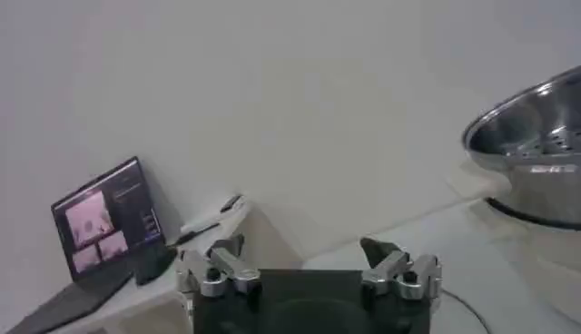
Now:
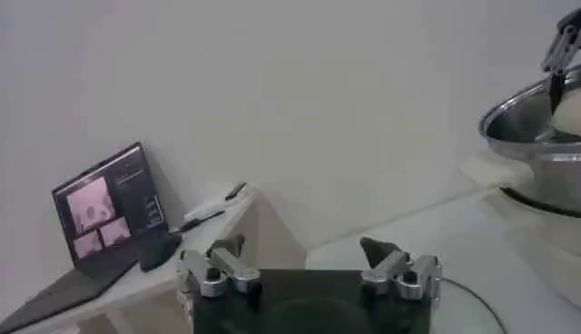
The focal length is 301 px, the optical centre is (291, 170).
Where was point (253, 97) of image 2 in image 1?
[247, 110]
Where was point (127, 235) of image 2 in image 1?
[125, 248]
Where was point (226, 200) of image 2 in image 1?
[221, 212]
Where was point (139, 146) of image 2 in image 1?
[136, 160]
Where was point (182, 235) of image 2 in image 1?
[178, 248]
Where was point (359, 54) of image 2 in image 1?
[349, 67]
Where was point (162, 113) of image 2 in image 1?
[158, 128]
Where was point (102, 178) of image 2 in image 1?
[100, 192]
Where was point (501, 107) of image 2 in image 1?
[483, 119]
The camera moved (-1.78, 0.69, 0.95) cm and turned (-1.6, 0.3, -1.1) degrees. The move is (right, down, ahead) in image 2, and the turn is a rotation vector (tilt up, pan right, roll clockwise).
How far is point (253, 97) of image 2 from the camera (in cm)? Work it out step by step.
In image 1: (247, 110)
Lens distortion: small
With the camera's turn undone = (247, 110) rotated by (1.6, -0.3, 1.1) degrees = (246, 100)
Parallax in x = 246 − 253 = -7 px, too small to triangulate
Estimated depth ≈ 71.2 cm
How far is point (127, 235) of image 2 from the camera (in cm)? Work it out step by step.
In image 1: (125, 248)
Lens distortion: small
With the camera's turn undone = (125, 248) rotated by (1.6, -0.3, 1.1) degrees = (123, 236)
Parallax in x = 123 − 127 = -4 px, too small to triangulate
Estimated depth ≈ 85.1 cm
